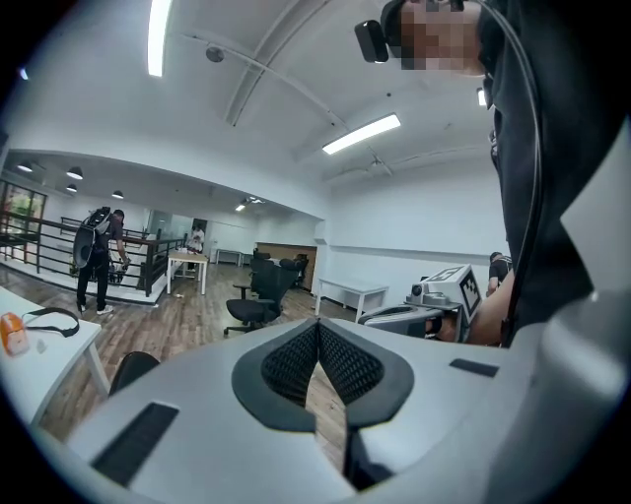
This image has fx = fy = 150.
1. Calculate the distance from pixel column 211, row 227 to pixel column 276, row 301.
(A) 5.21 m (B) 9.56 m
(A)
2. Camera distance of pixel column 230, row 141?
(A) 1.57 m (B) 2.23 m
(B)
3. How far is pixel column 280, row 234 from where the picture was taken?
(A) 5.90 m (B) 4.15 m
(A)
